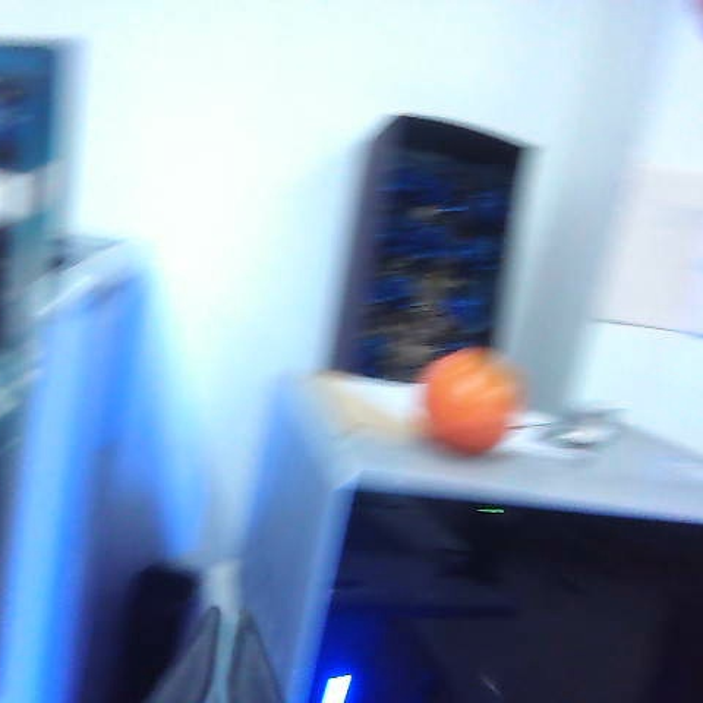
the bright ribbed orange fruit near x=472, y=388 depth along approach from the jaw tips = 334 millimeters
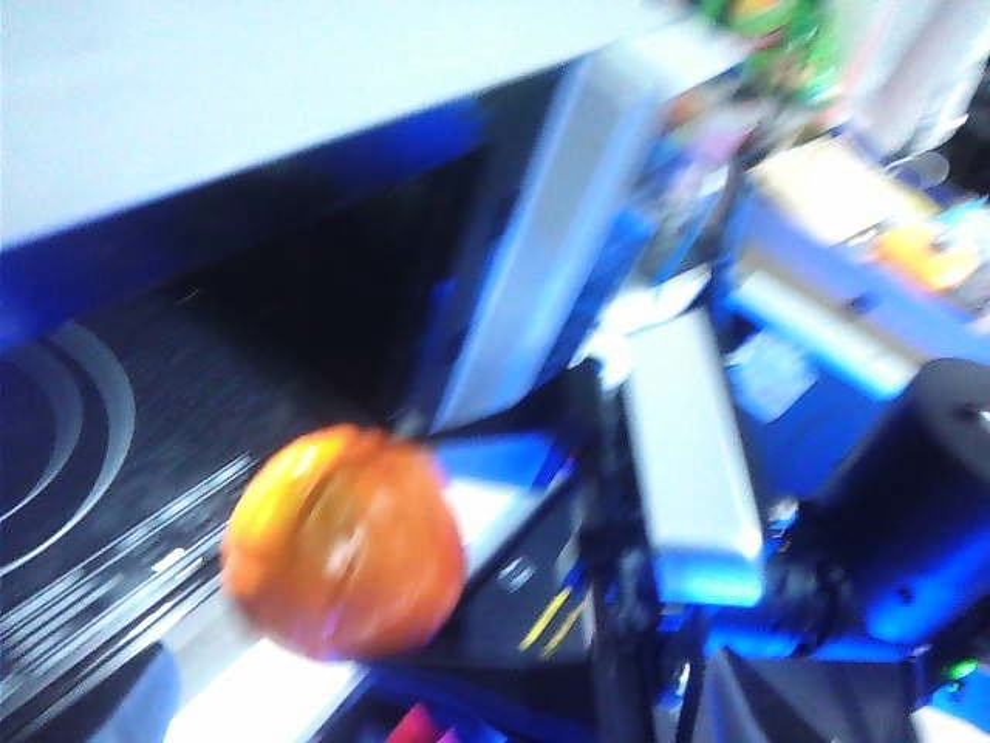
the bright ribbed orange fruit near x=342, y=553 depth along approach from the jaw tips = 85 millimeters
